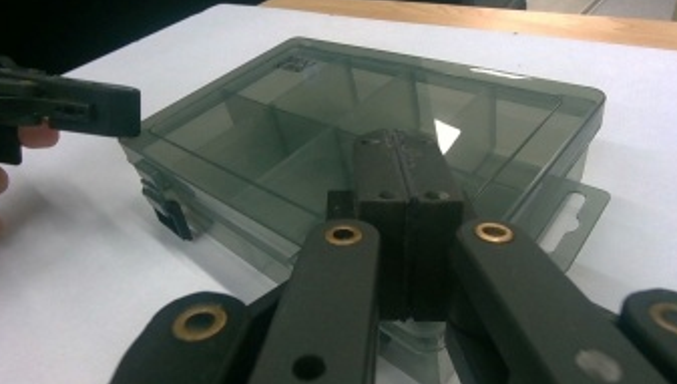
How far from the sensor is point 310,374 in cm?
5.2

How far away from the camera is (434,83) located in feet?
0.749

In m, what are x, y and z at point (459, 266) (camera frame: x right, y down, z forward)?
(0.020, 0.012, 0.073)

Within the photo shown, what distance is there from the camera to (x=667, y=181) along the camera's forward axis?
7.55 inches

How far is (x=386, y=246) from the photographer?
8.7 cm

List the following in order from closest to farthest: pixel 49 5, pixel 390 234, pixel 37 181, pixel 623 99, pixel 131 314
pixel 390 234 < pixel 131 314 < pixel 623 99 < pixel 37 181 < pixel 49 5

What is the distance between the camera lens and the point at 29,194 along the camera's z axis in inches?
11.68

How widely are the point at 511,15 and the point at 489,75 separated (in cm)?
26.0

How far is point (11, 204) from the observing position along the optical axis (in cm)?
29.1

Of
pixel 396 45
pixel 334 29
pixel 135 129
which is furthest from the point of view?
pixel 334 29

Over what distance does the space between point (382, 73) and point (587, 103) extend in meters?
0.112

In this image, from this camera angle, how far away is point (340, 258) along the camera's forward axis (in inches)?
2.70

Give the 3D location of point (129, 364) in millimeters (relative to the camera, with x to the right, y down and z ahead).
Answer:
(-24, 20, 51)

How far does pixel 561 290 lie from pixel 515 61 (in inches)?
11.12

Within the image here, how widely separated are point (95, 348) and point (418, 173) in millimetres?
166

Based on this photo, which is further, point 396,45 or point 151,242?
point 396,45

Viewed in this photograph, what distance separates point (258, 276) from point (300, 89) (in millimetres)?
105

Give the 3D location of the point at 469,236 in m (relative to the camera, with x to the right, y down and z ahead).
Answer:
(0.022, 0.007, 0.073)

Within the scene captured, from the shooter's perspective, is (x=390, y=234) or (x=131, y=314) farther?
(x=131, y=314)

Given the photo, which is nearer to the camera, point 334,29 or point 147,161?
point 147,161

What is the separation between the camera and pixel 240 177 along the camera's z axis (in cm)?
18.4

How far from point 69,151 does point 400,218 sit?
1.075ft

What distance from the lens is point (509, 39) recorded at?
0.331 m
